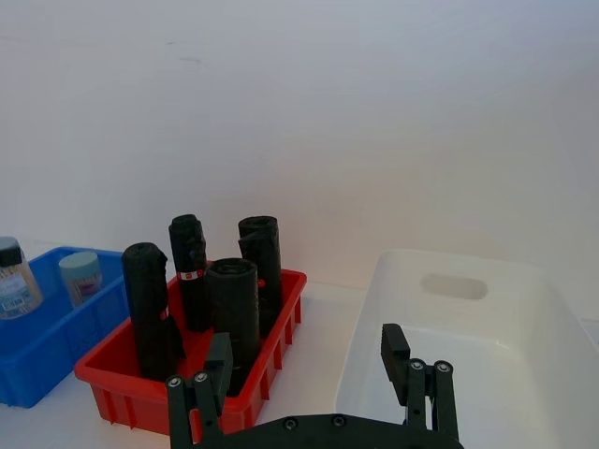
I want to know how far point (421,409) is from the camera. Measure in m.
Its depth is about 0.124 m.
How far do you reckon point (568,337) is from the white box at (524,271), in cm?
The distance is about 10.0 cm.
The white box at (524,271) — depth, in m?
Close to 0.430 m.
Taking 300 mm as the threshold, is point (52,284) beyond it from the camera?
yes
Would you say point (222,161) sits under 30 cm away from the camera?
no
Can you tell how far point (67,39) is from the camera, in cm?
It's about 58.9 cm away.
